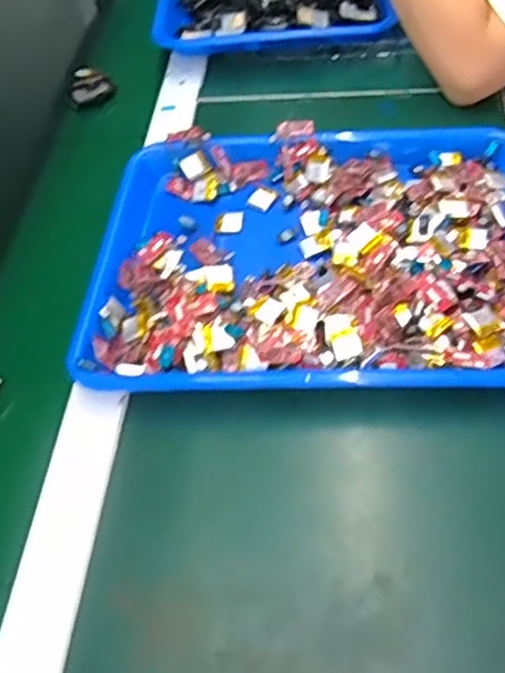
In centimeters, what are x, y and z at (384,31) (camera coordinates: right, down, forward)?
(13.2, -30.6, 67.1)

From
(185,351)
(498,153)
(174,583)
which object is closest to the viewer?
(174,583)

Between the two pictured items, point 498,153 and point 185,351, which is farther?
point 498,153

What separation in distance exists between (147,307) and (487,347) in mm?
240

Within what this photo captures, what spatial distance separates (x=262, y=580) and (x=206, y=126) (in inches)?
17.12

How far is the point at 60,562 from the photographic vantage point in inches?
17.36

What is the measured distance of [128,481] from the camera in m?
0.468

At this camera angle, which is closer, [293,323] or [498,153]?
[293,323]

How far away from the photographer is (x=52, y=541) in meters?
0.450

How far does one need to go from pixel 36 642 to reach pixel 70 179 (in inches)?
15.96

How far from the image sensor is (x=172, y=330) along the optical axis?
0.488 meters

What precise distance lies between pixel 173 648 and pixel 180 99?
1.617 ft

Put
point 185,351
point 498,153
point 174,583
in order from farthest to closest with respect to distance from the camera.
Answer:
point 498,153
point 185,351
point 174,583

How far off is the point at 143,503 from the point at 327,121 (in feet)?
1.328

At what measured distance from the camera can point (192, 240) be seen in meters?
0.562

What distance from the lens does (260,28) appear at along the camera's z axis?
0.676 meters

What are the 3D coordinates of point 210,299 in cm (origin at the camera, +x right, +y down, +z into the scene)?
(-2.8, -2.8, 49.8)

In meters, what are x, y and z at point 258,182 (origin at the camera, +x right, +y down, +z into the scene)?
(0.005, -0.132, 0.591)

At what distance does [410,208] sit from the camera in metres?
0.533

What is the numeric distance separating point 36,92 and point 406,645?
5.874 ft

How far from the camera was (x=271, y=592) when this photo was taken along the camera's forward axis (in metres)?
0.421

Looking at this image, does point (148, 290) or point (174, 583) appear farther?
point (148, 290)

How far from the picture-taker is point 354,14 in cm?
67.4
